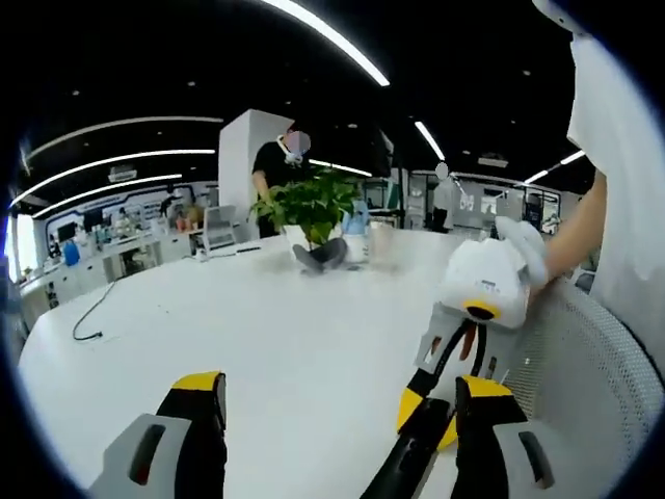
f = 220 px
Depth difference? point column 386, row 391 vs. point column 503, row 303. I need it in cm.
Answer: Close to 11.9 cm.
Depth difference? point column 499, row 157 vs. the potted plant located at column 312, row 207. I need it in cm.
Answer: Close to 275.9 cm.
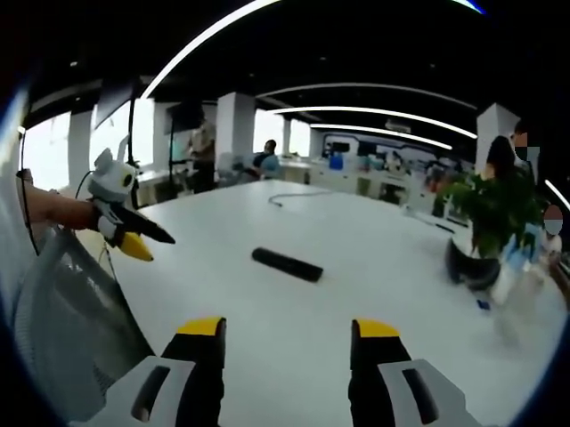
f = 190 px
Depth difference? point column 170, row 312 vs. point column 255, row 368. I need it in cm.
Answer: Close to 5.6 cm.
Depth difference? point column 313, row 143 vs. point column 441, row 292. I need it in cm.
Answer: Close to 512.4 cm.
